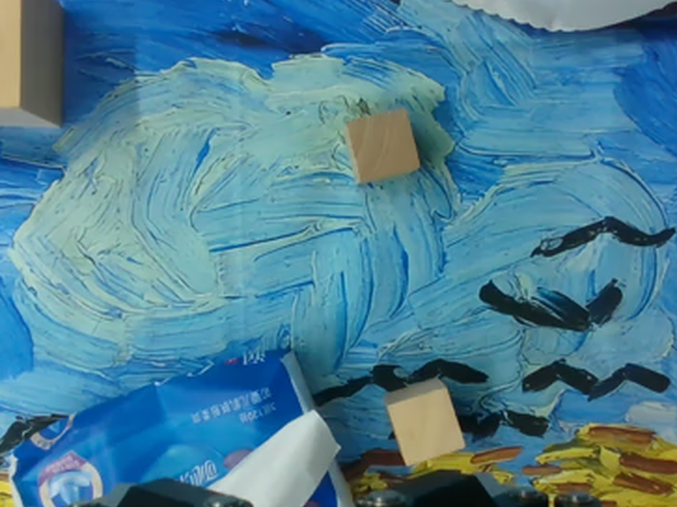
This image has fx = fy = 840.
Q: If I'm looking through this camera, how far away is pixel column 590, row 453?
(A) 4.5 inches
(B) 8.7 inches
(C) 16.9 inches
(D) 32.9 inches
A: (C)
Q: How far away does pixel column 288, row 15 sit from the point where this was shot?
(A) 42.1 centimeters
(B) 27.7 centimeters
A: (A)
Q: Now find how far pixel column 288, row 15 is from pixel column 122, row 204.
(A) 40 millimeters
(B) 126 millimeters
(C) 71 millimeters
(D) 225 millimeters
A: (B)
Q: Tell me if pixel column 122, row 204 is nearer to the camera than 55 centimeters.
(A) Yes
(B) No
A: (A)
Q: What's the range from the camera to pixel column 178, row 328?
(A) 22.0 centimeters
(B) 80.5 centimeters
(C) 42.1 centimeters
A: (C)
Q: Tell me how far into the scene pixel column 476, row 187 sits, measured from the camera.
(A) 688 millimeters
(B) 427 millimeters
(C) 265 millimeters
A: (B)
